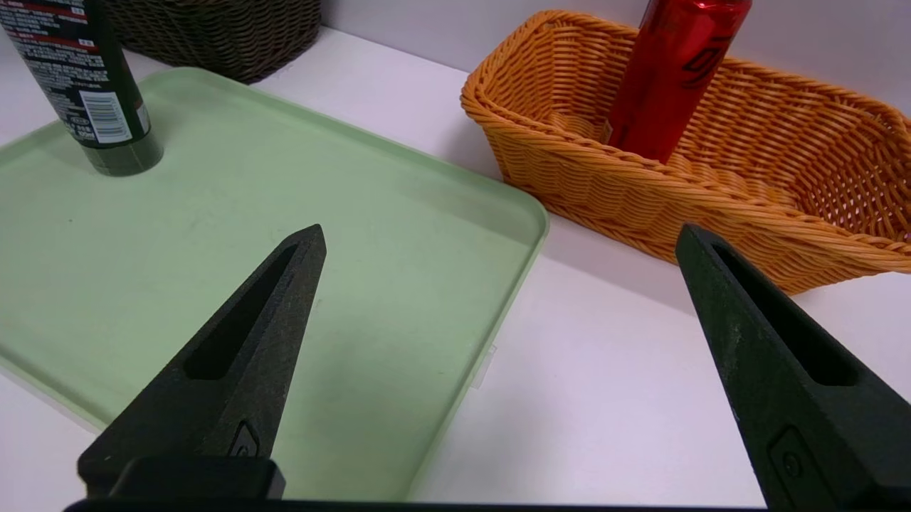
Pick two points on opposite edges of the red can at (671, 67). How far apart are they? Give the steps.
True size ≈ 5.4 cm
Edge pixels: (633, 47), (707, 86)
Apparent size = √((707 − 633)² + (86 − 47)²) = 84 px
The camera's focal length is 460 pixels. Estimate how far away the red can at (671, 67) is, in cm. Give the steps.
Depth = focal length × true size / apparent size = 460 × 5.4 / 84 = 29.6 cm
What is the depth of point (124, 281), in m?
0.28
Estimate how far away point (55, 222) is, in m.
0.31
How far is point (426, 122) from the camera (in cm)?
42.4
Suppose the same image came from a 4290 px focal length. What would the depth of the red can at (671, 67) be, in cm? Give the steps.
Depth = focal length × true size / apparent size = 4290 × 5.4 / 84 = 275.8 cm
